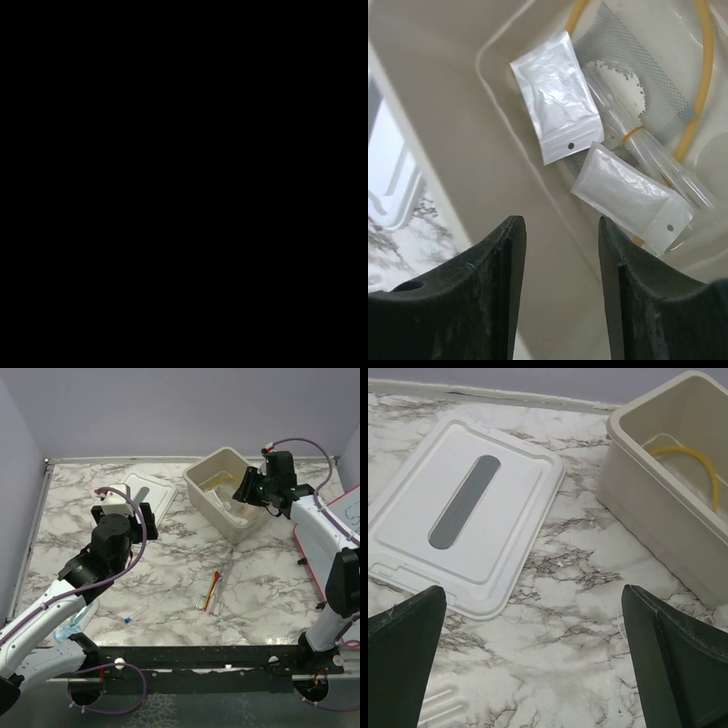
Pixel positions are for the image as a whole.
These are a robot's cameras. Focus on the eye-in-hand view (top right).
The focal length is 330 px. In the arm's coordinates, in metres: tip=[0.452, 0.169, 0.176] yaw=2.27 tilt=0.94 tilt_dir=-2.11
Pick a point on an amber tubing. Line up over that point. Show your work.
Amber tubing: at (706, 75)
Spot straight below the gripper: (627, 204)
Error right in the picture ≈ 0.057 m
Error up in the picture ≈ 0.096 m
Picture right, in the arm's axes = (cos(yaw), sin(yaw)) = (cos(2.27), sin(2.27)) = (-0.644, 0.765)
Picture up, in the arm's axes = (-sin(yaw), cos(yaw)) = (-0.765, -0.644)
Move = error right × picture right + error up × picture up = 0.057 × (-0.644, 0.765) + 0.096 × (-0.765, -0.644) = (-0.110, -0.018) m
Target = tip + move = (0.452, 0.169) + (-0.110, -0.018) = (0.342, 0.151) m
Distance to move = √((-0.110)² + (-0.018)²) = 0.111 m
Lined up to begin with (within 0.02 m)? 0.111 ≥ 0.02, so no
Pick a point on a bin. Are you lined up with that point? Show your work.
Bin: at (425, 150)
Spot straight below the gripper: (627, 204)
Error right in the picture ≈ -0.098 m
Error up in the picture ≈ 0.038 m
Picture right, in the arm's axes = (cos(yaw), sin(yaw)) = (cos(2.27), sin(2.27)) = (-0.644, 0.765)
Picture up, in the arm's axes = (-sin(yaw), cos(yaw)) = (-0.765, -0.644)
Move = error right × picture right + error up × picture up = -0.098 × (-0.644, 0.765) + 0.038 × (-0.765, -0.644) = (0.034, -0.099) m
Target = tip + move = (0.452, 0.169) + (0.034, -0.099) = (0.486, 0.070) m
Distance to move = √(0.034² + (-0.099)²) = 0.105 m
Lined up (within 0.02 m)? 0.105 ≥ 0.02, so no
